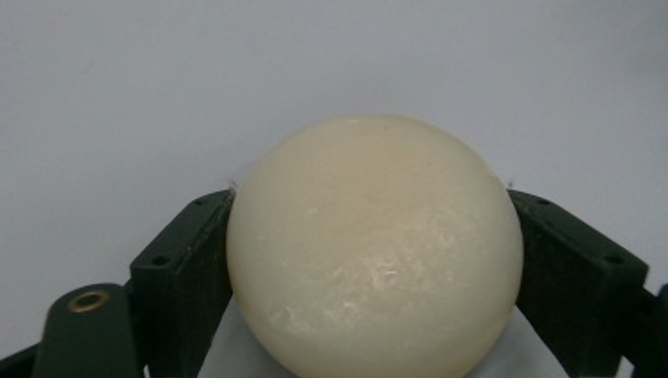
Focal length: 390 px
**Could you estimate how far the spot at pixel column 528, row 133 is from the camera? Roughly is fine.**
140mm

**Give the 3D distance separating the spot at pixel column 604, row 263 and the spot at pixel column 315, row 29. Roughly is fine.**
145mm

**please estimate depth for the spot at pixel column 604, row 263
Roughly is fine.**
66mm

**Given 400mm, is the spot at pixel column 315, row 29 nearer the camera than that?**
Yes

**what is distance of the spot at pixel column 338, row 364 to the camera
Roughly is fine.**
67mm

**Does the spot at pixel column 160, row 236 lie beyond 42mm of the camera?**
Yes

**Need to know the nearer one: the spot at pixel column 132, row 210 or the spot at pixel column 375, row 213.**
The spot at pixel column 375, row 213

